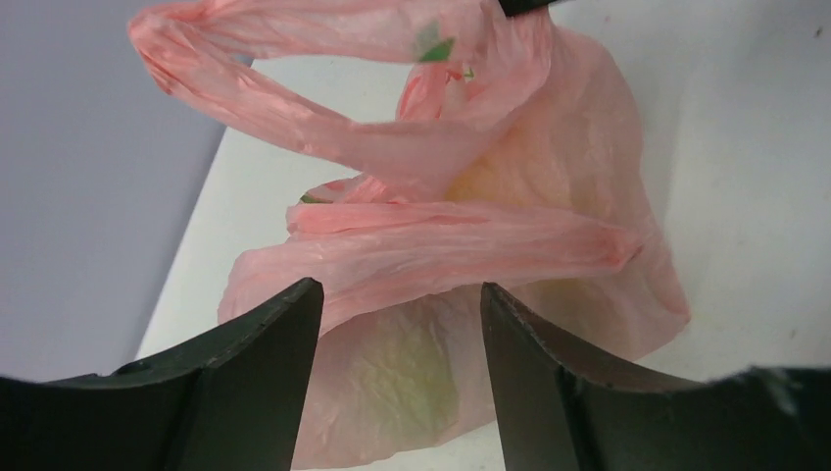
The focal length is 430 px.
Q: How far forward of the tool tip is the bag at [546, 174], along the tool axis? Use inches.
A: 3.4
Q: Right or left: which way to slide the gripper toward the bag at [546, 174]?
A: right
